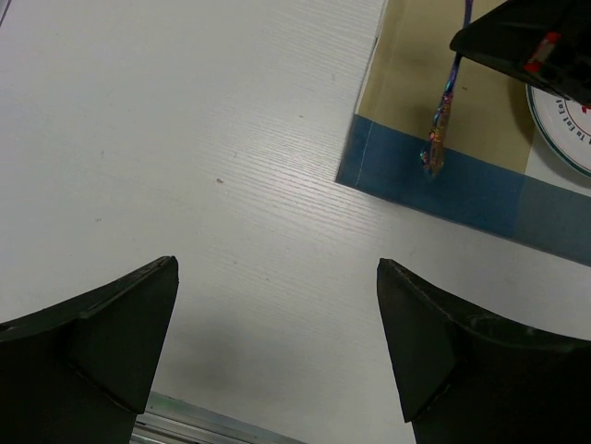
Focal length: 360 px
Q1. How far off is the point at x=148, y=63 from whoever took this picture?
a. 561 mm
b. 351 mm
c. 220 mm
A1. b

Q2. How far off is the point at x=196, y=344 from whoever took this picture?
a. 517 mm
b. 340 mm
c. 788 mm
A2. b

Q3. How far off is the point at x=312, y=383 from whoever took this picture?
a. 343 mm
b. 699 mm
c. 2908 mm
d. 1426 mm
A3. a

